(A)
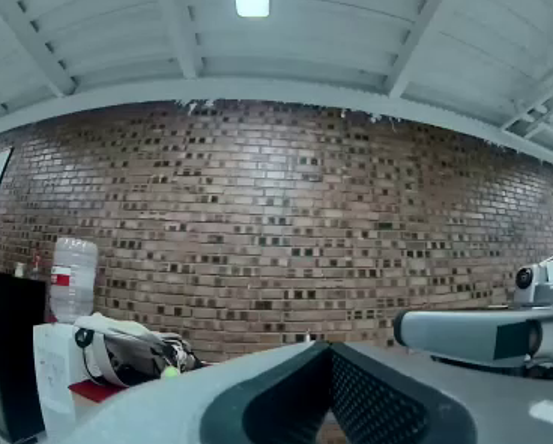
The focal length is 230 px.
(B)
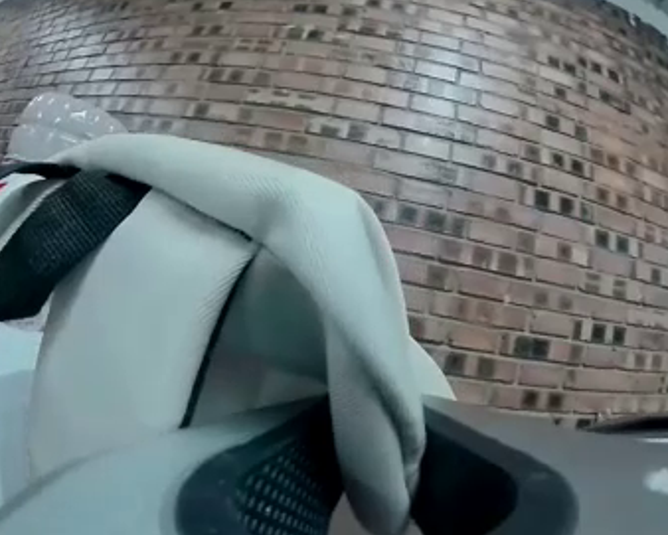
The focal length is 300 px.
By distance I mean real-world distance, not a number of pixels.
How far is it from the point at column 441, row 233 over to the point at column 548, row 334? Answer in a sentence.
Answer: The 3D distance between the point at column 441, row 233 and the point at column 548, row 334 comes to 0.4 m.
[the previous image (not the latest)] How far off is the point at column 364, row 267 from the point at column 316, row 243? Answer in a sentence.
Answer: The real-world distance between the point at column 316, row 243 and the point at column 364, row 267 is approximately 0.3 m.
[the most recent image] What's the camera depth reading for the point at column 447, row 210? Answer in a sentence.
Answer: Relative to the camera, the point at column 447, row 210 sits at a depth of 0.6 m.
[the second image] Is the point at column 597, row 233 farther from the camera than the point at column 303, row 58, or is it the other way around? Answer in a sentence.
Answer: Between the point at column 597, row 233 and the point at column 303, row 58, the one lying at greater depth is the point at column 303, row 58.
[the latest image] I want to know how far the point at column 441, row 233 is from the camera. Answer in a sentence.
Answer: The point at column 441, row 233 sits 0.6 m from the camera.
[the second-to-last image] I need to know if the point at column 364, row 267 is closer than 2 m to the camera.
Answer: yes
